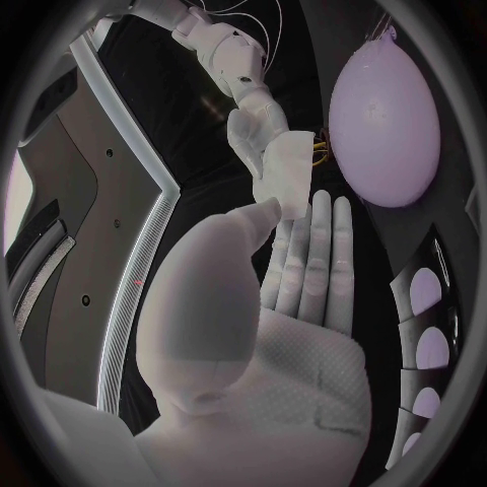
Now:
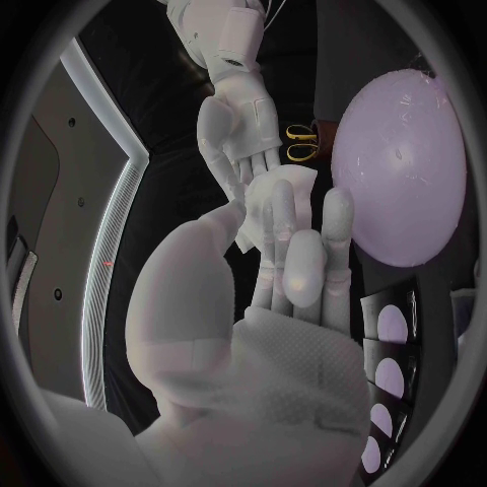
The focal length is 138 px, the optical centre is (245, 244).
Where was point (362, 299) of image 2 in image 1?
[392, 283]
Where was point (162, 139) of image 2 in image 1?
[192, 175]
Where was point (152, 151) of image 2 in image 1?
[183, 186]
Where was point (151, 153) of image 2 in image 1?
[182, 188]
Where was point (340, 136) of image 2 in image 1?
[330, 115]
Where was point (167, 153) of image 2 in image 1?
[197, 187]
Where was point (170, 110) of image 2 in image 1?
[198, 147]
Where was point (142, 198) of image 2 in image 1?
[173, 227]
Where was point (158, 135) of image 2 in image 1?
[188, 171]
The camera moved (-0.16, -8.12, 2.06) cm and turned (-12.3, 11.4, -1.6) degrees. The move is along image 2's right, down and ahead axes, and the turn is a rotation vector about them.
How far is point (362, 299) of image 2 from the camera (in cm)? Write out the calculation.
Same point in image 1: (392, 283)
Lens distortion: too large to triangulate
Estimated depth ≈ 25.8 cm
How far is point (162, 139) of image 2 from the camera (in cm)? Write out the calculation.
Same point in image 1: (192, 175)
Lens distortion: too large to triangulate
Estimated depth ≈ 119.9 cm
